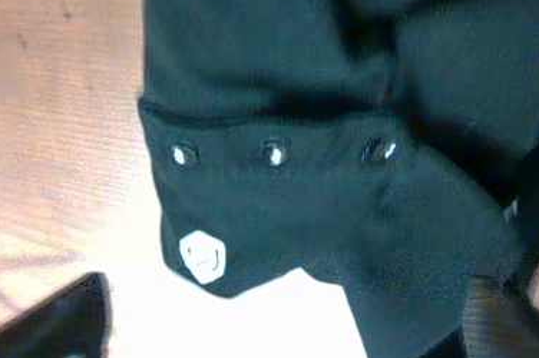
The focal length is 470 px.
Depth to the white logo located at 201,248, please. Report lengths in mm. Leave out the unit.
214
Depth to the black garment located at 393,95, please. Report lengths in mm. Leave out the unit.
183
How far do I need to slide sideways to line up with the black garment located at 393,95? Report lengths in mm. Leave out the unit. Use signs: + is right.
+41
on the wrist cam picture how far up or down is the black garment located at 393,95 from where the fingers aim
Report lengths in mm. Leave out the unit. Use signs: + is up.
+12
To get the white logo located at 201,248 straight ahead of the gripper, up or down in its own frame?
down
